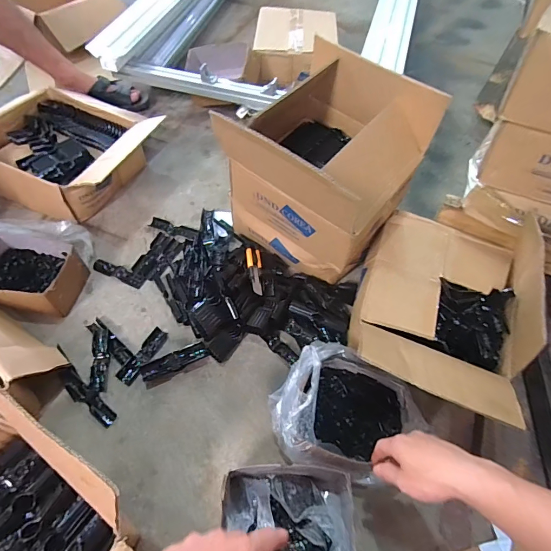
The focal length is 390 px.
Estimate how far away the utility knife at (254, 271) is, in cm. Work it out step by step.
Edges: (252, 248), (256, 294)
True span parallel to the image plane ≈ 10.4 cm
Span in the image = √((256 - 252)² + (294 - 248)²) = 46 px
Distance from the camera = focal length · true span / span in the image = 390 · 10.4 / 46 = 88.2 cm
